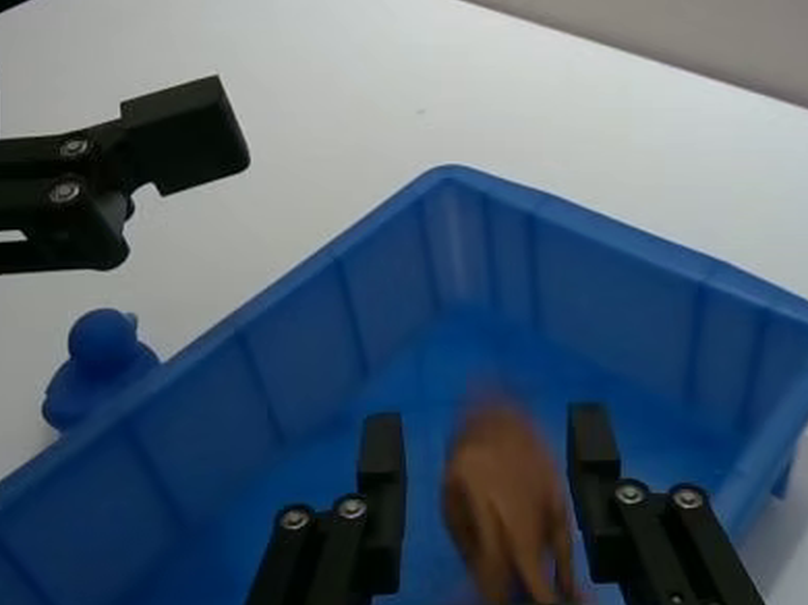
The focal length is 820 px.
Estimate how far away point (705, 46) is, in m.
0.52
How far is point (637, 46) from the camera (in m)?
0.55
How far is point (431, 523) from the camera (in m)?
0.29
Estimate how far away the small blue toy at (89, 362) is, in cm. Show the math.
Real size ≈ 4.7 cm
Endpoints: (43, 397), (137, 328)
Size in the image = √((137 - 43)² + (397 - 328)²) = 117 px
Distance from the camera = focal length · real size / size in the image = 820 · 4.7 / 117 = 32.9 cm
